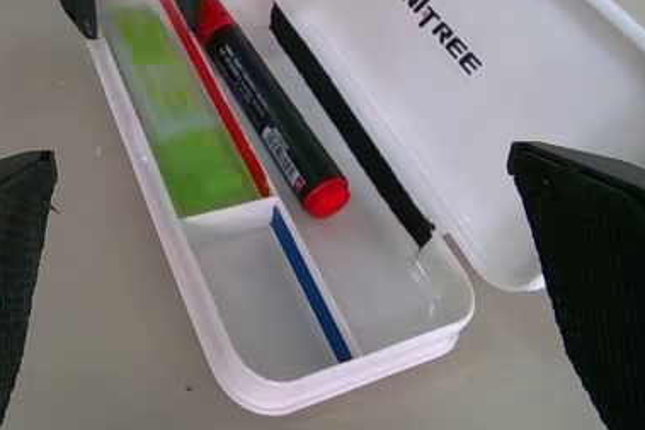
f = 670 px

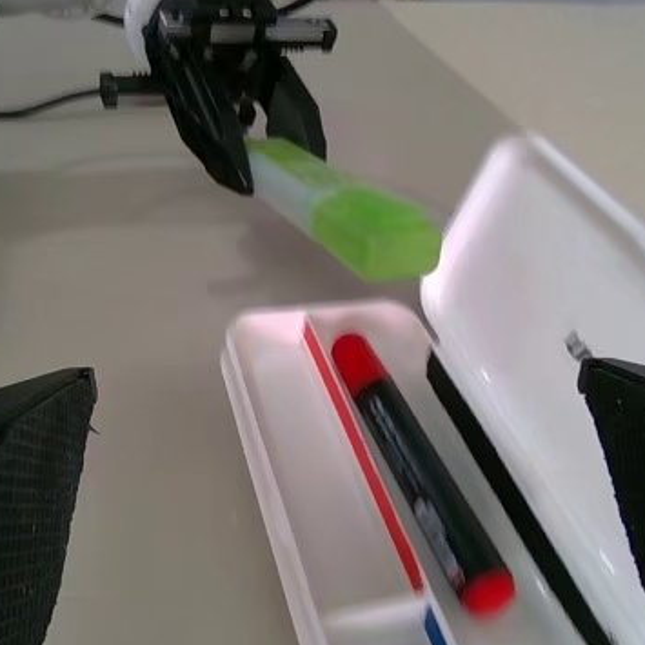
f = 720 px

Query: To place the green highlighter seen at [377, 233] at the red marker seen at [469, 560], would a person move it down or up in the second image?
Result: down
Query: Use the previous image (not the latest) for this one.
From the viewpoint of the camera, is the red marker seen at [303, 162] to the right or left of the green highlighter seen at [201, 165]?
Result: right
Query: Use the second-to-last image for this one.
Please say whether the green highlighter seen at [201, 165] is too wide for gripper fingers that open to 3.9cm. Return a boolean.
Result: false
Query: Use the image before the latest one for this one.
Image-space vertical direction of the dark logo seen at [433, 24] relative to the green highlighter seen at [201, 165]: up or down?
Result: up
